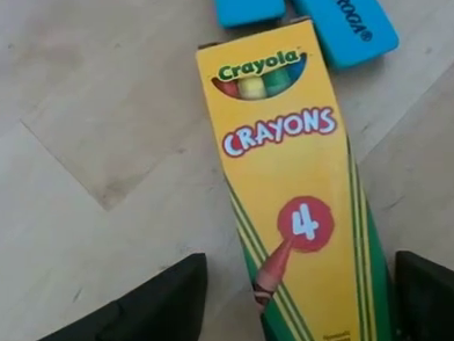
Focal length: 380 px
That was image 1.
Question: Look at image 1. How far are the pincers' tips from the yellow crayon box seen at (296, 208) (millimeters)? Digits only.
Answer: 24

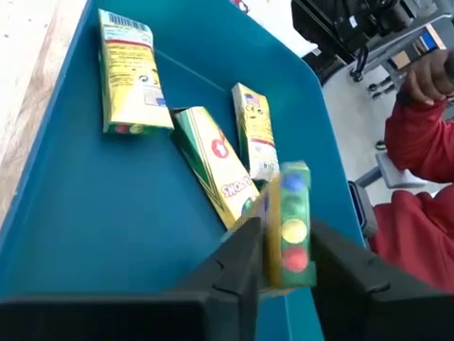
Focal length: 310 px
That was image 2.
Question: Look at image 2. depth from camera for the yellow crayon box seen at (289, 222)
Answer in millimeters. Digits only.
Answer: 85

